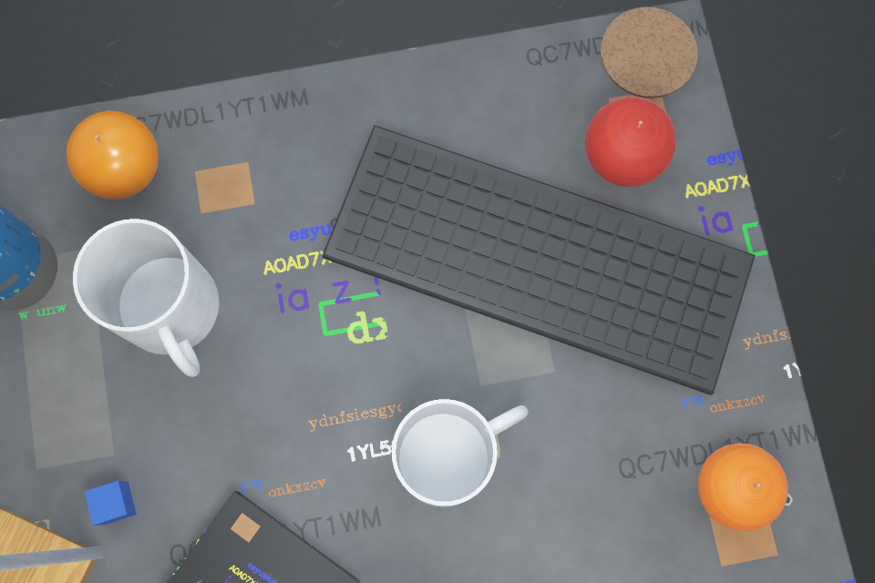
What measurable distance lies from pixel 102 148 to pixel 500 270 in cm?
35.2

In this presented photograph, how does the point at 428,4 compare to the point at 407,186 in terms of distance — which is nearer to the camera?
the point at 407,186

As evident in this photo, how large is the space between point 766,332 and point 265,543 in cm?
46.5

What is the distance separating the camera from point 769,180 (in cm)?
168.1

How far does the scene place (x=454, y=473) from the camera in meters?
0.865

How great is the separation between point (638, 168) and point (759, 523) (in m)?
0.306

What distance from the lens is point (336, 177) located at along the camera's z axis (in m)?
0.926

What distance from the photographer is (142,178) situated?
2.889ft

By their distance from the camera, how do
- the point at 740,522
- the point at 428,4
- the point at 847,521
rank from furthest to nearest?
the point at 428,4
the point at 847,521
the point at 740,522

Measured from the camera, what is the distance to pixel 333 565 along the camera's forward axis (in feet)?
2.726

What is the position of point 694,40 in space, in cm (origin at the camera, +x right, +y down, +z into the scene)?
(23.9, -23.4, 95.2)

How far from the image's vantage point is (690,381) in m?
0.873

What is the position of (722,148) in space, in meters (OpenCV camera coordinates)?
(0.260, -0.130, 0.933)

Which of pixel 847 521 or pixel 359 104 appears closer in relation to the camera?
pixel 359 104

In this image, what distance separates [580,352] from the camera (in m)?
0.892

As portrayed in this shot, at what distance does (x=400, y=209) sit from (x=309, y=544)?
297mm

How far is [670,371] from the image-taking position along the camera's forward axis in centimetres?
87.4
